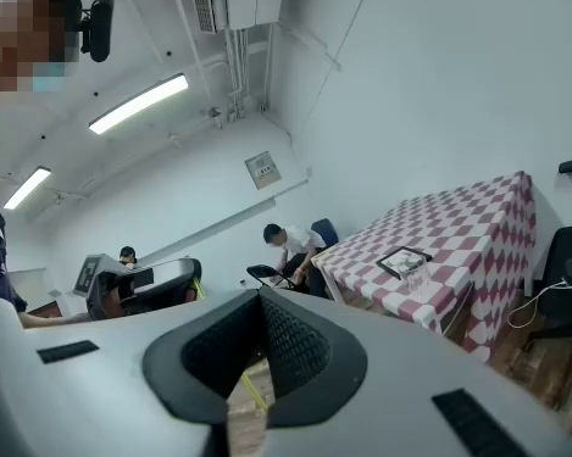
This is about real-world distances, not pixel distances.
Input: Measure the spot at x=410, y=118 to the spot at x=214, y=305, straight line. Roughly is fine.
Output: 1.5 meters.
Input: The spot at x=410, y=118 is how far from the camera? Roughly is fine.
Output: 1.0 meters.
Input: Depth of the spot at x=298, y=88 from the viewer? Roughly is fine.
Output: 1.9 meters.
